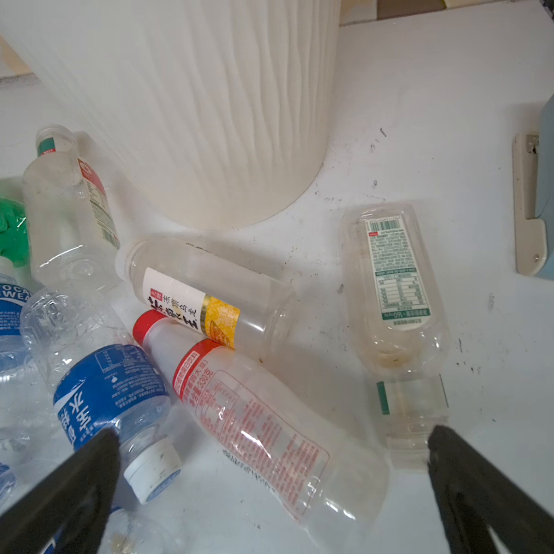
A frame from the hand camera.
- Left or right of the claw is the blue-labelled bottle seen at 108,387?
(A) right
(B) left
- B
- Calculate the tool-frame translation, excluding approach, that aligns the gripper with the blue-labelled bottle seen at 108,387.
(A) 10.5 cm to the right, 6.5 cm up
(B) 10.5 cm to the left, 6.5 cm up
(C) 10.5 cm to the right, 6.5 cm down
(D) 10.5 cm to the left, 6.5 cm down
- D
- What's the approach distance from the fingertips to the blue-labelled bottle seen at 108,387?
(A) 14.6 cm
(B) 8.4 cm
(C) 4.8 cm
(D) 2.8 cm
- B
